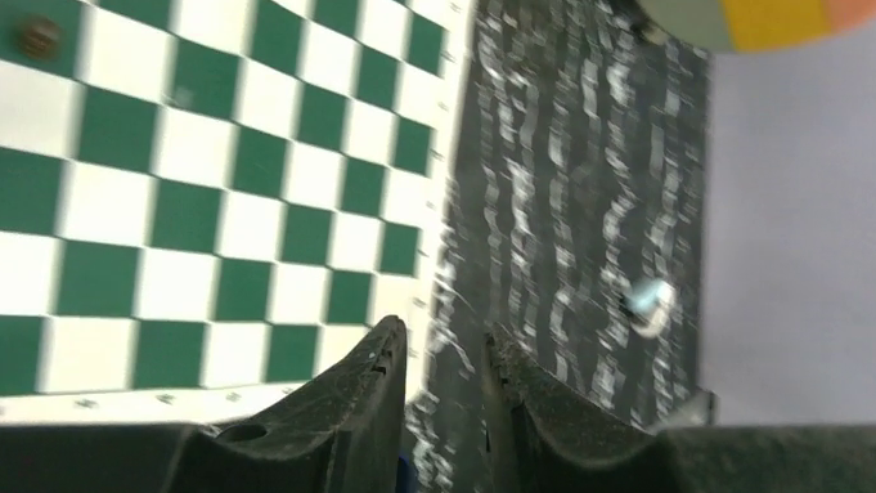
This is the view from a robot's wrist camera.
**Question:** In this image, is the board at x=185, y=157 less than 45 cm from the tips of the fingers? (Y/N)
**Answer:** Y

